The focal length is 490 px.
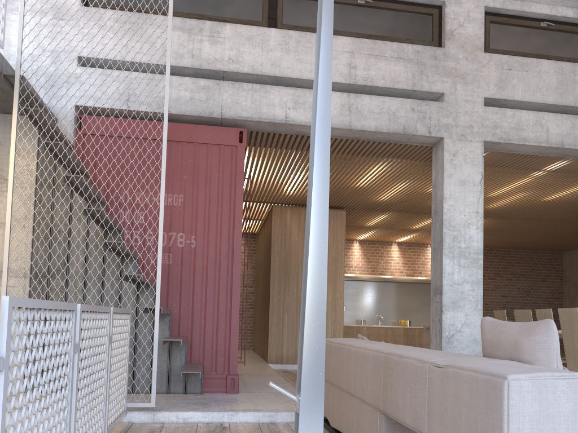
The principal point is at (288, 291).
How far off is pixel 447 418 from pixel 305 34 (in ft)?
17.2

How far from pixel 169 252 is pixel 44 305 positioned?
352 cm

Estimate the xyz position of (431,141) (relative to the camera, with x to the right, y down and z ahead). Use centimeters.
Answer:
(179, -189, 623)

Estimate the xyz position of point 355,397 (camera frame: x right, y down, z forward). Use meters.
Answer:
(0.47, 0.76, 3.50)

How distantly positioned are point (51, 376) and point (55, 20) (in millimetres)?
4862

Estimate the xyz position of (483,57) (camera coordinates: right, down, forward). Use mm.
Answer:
(2446, -2944, 6227)

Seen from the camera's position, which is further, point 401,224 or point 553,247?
point 553,247

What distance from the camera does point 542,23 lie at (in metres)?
6.44

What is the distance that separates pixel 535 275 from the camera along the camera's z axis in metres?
14.8

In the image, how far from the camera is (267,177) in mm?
8058

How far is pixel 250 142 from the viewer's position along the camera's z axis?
21.3ft

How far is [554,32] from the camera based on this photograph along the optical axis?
6.51m

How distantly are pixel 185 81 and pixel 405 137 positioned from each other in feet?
8.88

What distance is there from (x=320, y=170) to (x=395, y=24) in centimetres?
533

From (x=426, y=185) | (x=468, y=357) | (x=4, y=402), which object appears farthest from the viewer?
(x=426, y=185)

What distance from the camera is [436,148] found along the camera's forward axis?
20.6 feet

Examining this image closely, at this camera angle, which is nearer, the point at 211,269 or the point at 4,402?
the point at 4,402

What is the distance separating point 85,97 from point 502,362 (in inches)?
206

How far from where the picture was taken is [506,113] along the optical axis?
6.23 meters

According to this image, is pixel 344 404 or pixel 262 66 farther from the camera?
pixel 262 66

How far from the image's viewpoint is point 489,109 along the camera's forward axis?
6196 mm

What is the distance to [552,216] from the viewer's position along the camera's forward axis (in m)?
10.2

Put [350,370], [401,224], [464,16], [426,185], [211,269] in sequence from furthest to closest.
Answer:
[401,224]
[426,185]
[464,16]
[211,269]
[350,370]
